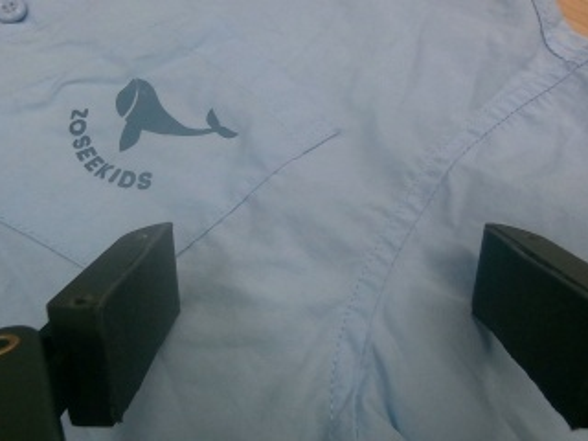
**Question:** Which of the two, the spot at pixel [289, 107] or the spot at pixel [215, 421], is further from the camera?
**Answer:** the spot at pixel [289, 107]

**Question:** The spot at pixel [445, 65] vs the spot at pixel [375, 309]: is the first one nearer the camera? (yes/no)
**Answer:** no

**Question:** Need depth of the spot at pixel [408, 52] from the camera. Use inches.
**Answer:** 6.0 inches

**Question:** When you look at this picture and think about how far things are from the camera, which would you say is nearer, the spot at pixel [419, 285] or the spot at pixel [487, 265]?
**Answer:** the spot at pixel [487, 265]

